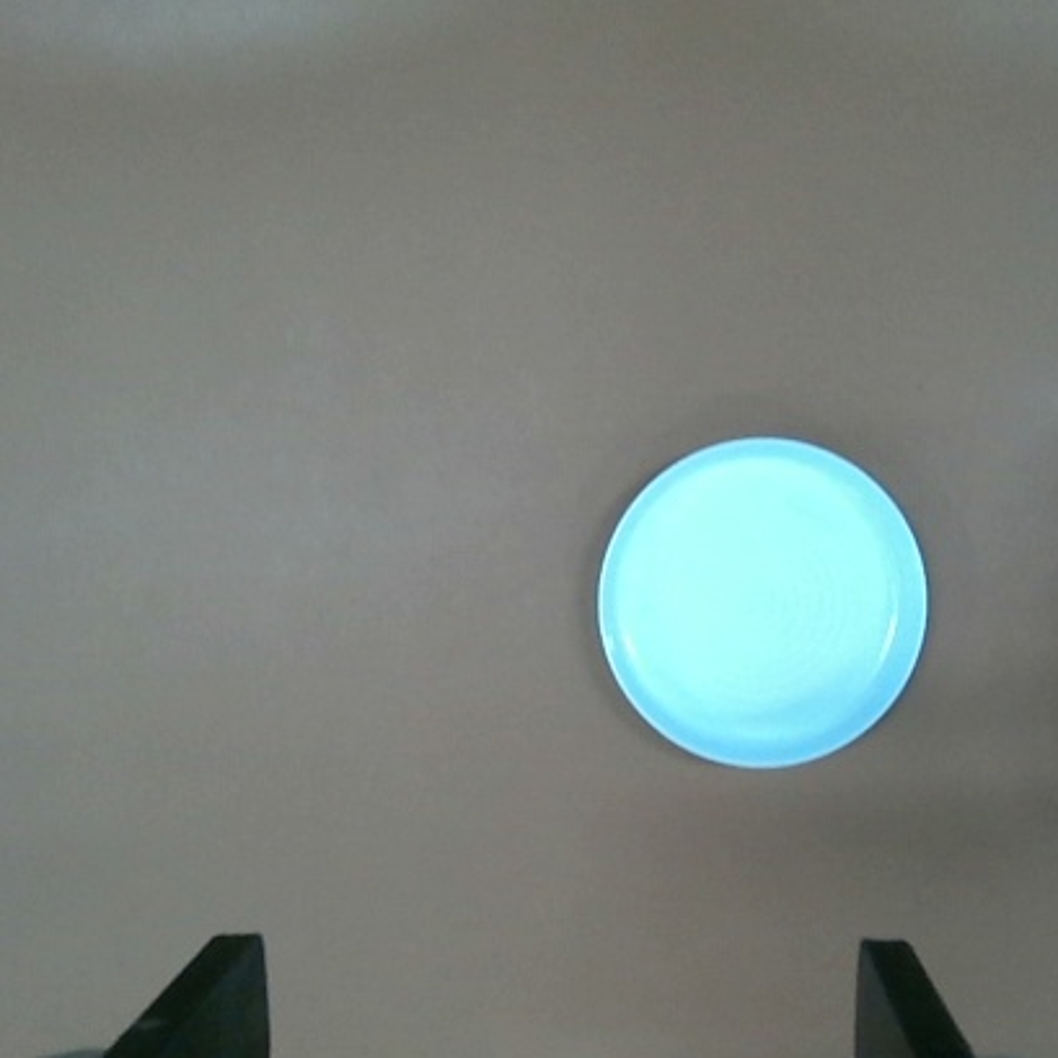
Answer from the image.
With the gripper opened to 8.6 cm, will the light blue plate fit between the fingers? Answer: No
Report the depth value at the light blue plate. Answer: 58.3 cm, roughly.
